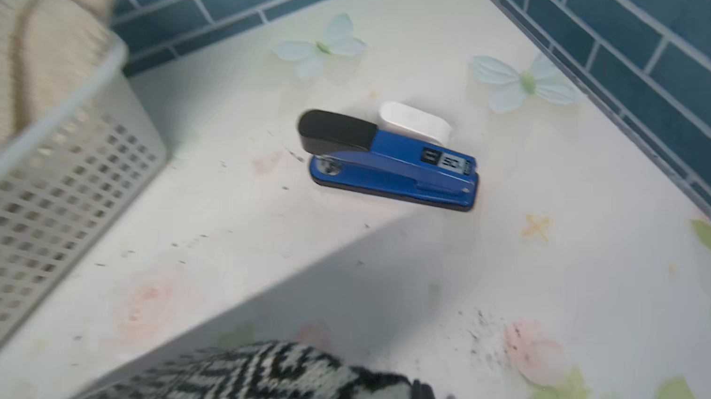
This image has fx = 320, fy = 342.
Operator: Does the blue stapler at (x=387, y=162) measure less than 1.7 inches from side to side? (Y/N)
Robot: N
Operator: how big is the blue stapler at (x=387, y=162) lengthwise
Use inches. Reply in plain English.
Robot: 5.8 inches.
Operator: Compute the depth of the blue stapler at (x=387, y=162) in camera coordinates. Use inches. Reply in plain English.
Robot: Roughly 9.9 inches.
